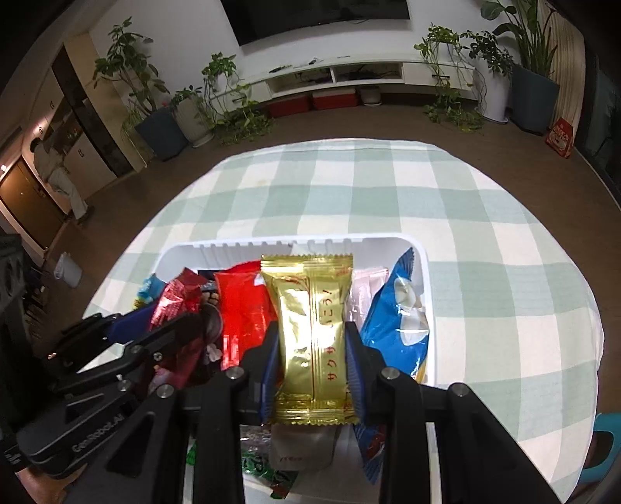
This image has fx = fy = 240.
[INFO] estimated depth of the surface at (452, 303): 17.5 cm
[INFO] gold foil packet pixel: (311, 330)
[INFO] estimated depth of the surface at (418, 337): 12.1 cm
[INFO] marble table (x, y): No marble table in this image
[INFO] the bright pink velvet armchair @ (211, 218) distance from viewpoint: No bright pink velvet armchair in view
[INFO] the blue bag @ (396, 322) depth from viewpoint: 13.1 cm
